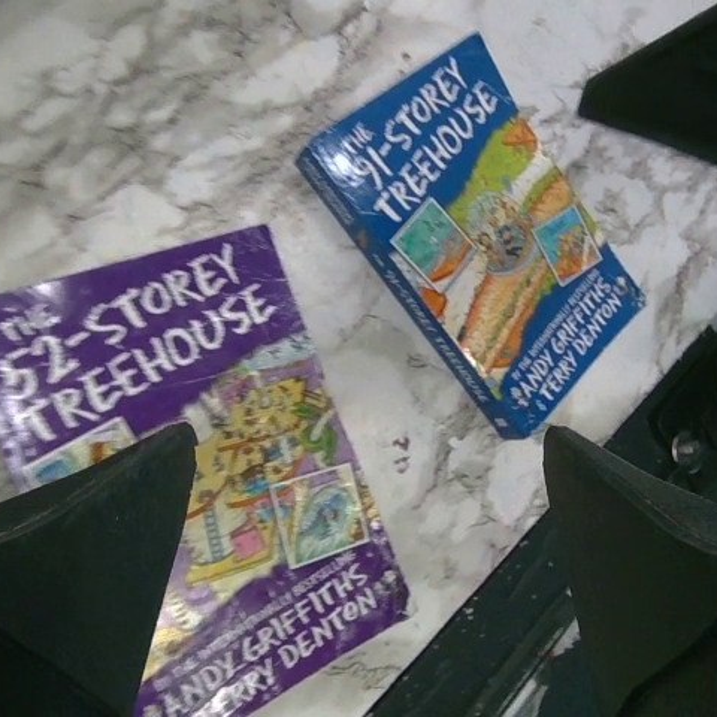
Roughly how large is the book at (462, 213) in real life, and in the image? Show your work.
Real size: about 19.4 cm
Endpoints: (384, 93), (573, 384)
Size in pixels = sqrt((573 - 384)^2 + (384 - 93)^2) = 347 px
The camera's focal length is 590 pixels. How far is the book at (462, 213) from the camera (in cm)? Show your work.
Depth = focal length * real size / size in pixels = 590 * 19.4 / 347 = 33.0 cm
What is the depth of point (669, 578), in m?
0.082
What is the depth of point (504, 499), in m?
0.345
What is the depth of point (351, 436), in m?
0.306
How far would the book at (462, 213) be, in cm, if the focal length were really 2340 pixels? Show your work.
Depth = focal length * real size / size in pixels = 2340 * 19.4 / 347 = 130.8 cm
